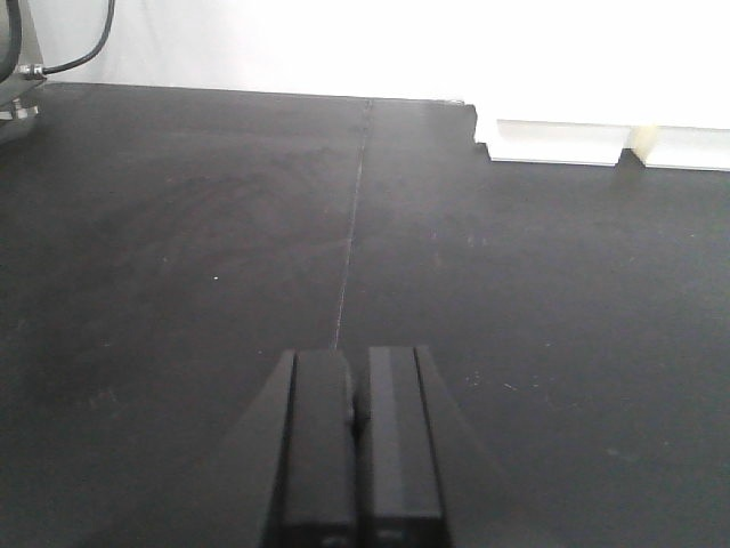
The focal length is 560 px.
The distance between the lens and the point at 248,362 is 33.6 cm.
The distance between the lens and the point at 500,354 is 34.6 cm.
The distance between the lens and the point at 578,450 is 28.9 cm.
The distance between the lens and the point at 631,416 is 30.9 cm.
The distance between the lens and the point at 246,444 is 8.3 cm.
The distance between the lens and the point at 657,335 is 36.8 cm.
